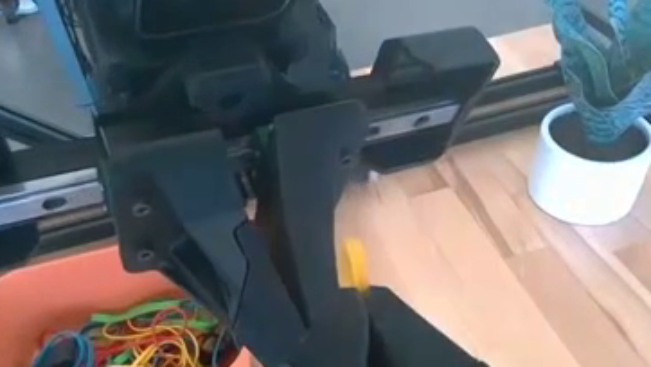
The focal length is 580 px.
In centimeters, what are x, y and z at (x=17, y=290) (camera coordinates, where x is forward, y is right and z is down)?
(45.0, -24.7, 8.5)

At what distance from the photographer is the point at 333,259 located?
0.16 meters

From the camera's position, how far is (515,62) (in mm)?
784

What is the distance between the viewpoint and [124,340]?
0.46 meters

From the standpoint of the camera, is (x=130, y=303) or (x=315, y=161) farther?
(x=130, y=303)

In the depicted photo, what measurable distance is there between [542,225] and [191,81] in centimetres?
47.9

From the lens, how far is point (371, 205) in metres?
0.60

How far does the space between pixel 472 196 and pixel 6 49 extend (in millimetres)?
2561

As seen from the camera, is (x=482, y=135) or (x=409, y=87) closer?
(x=409, y=87)

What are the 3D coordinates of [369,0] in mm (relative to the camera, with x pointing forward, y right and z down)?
(2900, 206, -869)

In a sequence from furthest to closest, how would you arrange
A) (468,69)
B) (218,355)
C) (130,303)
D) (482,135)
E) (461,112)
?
(482,135)
(130,303)
(218,355)
(461,112)
(468,69)

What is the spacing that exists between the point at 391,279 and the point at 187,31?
0.40 m

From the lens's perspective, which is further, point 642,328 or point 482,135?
point 482,135

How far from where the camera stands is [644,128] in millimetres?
547

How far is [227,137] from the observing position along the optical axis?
0.17 m

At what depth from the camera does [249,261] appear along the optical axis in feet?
0.49

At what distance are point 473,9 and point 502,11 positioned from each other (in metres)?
0.13

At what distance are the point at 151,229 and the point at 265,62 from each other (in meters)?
0.06

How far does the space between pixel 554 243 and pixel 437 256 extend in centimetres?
10.8

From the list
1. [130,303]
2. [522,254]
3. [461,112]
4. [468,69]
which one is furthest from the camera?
[522,254]

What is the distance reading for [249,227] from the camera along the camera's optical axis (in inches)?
5.95

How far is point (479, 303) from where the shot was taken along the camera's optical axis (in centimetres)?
50.3

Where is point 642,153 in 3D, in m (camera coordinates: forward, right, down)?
(0.524, 0.275, -0.025)
